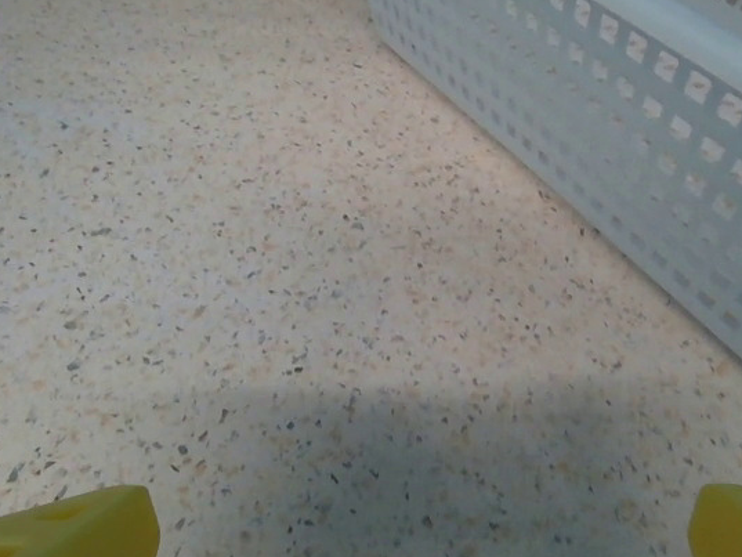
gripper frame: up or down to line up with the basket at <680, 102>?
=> up
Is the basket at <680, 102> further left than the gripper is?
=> no
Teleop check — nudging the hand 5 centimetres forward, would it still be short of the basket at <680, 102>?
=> yes
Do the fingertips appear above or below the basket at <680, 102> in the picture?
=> below
